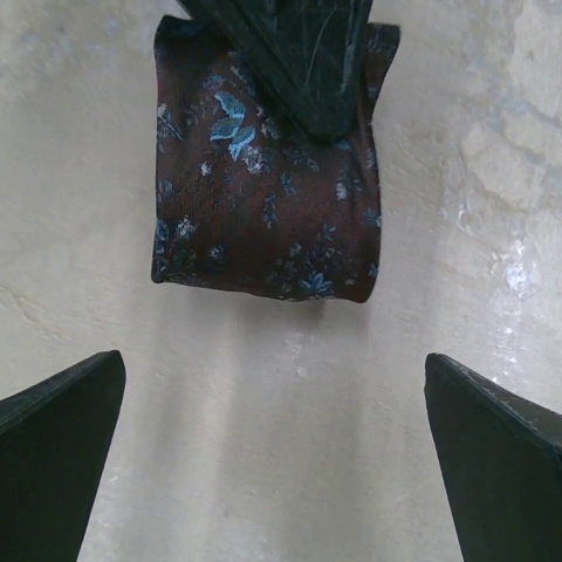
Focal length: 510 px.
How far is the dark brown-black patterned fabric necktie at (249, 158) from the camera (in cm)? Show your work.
Real span ≈ 6.1 cm
Endpoints: (156, 156), (376, 163)
Apparent span = √((376 − 156)² + (163 − 156)²) = 220 px
Depth = focal length × real span / apparent span = 510 × 6.1 / 220 = 14.1 cm
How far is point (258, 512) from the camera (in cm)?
19.7
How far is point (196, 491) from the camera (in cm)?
20.0
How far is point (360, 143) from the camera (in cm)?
14.2
